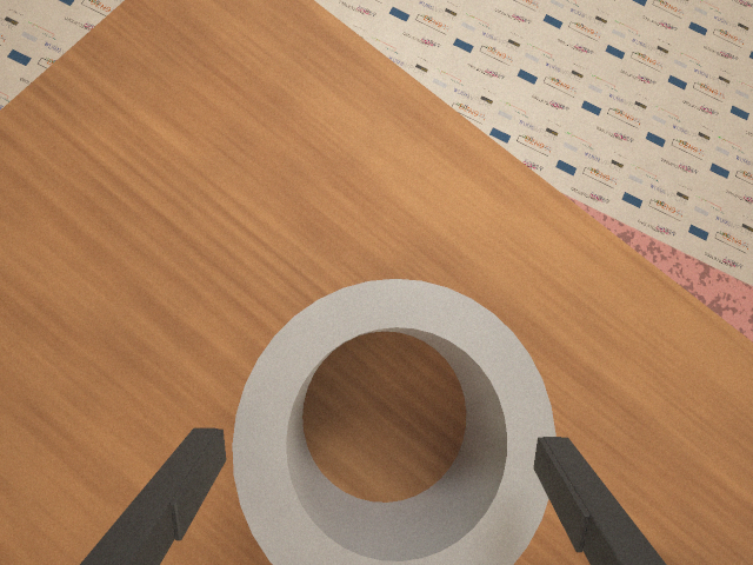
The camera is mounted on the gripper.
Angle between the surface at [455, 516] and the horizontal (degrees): 90
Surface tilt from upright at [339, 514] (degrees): 0
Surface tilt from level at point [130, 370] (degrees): 0
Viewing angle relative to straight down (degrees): 10
